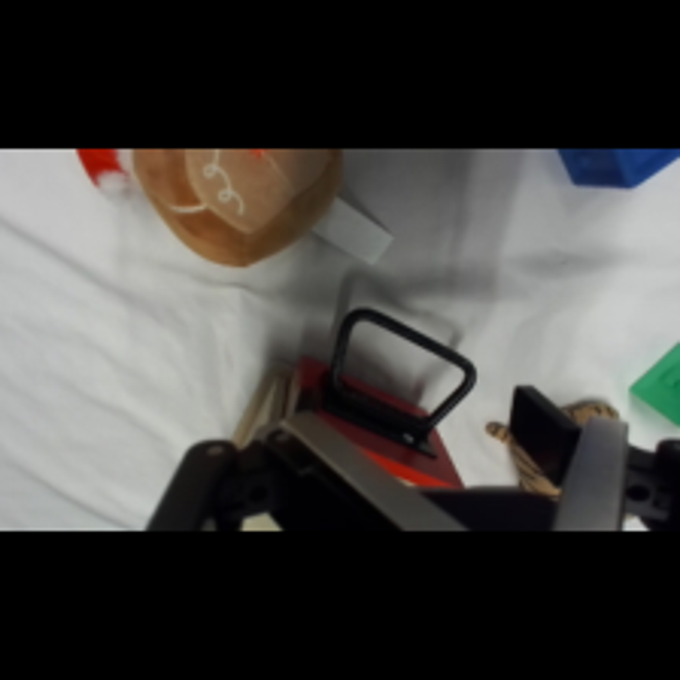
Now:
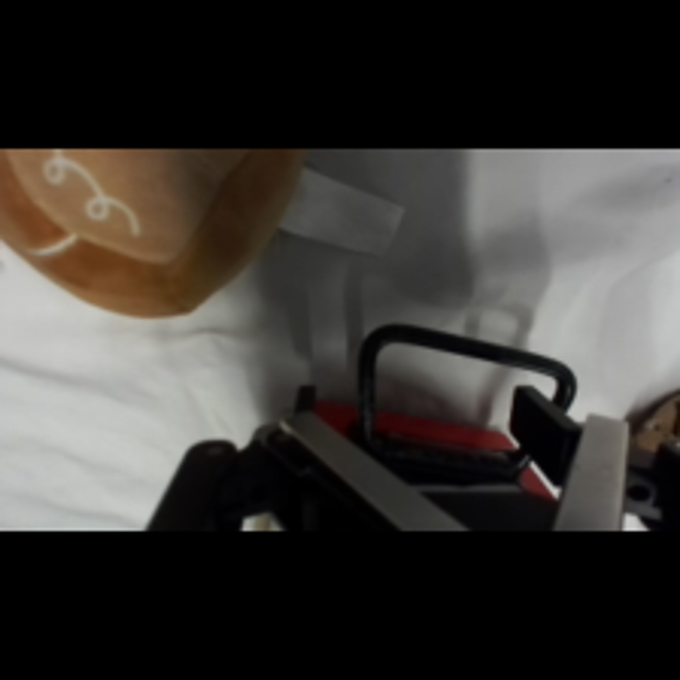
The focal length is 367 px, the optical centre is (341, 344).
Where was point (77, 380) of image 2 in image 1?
[133, 299]
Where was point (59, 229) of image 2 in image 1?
[197, 200]
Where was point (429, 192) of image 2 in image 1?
[412, 231]
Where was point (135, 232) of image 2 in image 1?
[239, 212]
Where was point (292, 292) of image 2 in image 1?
[306, 274]
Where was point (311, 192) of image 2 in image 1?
[336, 211]
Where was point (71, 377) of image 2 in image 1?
[129, 296]
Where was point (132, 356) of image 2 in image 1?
[179, 291]
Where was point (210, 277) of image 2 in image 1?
[268, 248]
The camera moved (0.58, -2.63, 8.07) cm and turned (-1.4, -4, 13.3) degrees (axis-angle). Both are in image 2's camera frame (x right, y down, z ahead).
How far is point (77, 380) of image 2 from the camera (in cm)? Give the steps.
In image 1: (133, 299)
Lens distortion: small
Without the rotation = (133, 299) rotated by (1.4, 4, -13.3) degrees = (160, 336)
Shift in x = 160 − 77 = 83 px
Pixels from centre = 160 − 341 = -181 px
Depth = (focal length × move right − pixels from centre × move ahead) ÷ shift = (367 × 0.58 − (-181) × 8.07) ÷ 83 = (212.86 − (-1460.67)) ÷ 83 = 1673.53 ÷ 83 = 20.2 cm
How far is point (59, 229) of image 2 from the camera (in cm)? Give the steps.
In image 1: (197, 200)
Lens distortion: small
Without the rotation = (197, 200) rotated by (1.4, 4, -13.3) degrees = (195, 227)
Shift in x = 195 − 59 = 136 px
Pixels from centre = 195 − 341 = -146 px
Depth = (focal length × move right − pixels from centre × move ahead) ÷ shift = (367 × 0.58 − (-146) × 8.07) ÷ 136 = (212.86 − (-1178.22)) ÷ 136 = 1391.08 ÷ 136 = 10.2 cm
